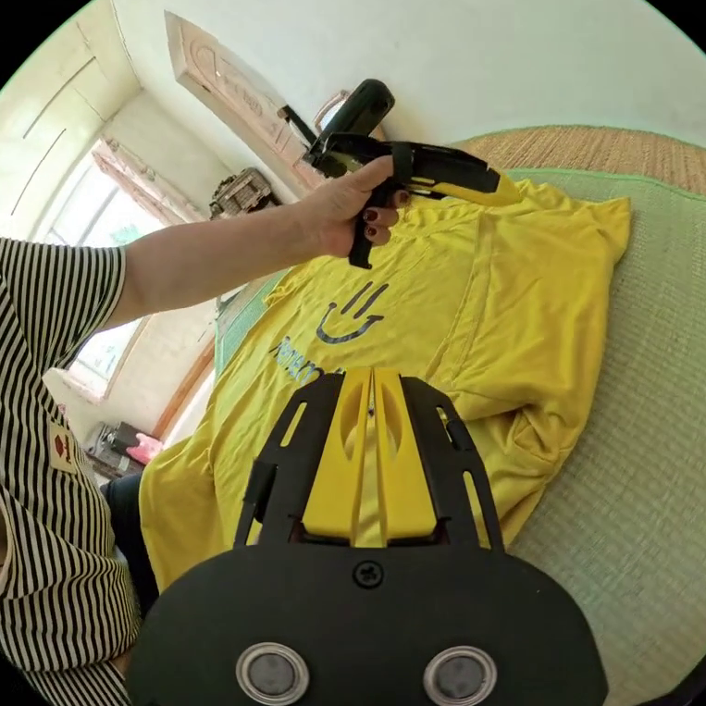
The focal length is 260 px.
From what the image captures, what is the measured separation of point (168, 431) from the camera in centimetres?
280.5

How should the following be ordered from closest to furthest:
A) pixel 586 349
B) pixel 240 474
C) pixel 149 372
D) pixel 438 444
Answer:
pixel 438 444 < pixel 586 349 < pixel 240 474 < pixel 149 372

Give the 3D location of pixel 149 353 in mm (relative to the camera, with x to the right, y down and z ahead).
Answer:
(-2407, -35, 2553)

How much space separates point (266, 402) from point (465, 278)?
28.8 centimetres

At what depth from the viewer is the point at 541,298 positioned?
0.582 feet

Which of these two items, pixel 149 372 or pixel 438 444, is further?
pixel 149 372

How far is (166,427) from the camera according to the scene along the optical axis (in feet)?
9.367

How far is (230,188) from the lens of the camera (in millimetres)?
1754

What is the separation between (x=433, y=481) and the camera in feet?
0.214

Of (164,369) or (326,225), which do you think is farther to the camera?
(164,369)

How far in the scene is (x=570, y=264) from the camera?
17.1 cm

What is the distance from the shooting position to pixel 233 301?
3.198 feet

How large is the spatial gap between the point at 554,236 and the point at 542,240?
0.54 inches

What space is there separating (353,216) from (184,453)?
404mm

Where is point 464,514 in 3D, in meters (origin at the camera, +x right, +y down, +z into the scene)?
(0.029, 0.042, 0.056)

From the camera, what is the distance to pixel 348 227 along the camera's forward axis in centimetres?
23.0

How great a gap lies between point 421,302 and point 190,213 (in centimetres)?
292.3

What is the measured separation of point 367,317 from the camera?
12.68 inches

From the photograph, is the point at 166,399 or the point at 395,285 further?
the point at 166,399

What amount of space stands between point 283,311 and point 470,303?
1.297 feet

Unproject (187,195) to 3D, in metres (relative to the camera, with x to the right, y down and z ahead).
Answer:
(-1.725, -1.644, 2.130)

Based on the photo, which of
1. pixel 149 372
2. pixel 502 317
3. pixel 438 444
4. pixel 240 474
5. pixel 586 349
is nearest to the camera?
pixel 438 444

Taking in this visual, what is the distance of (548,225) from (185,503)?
546 mm
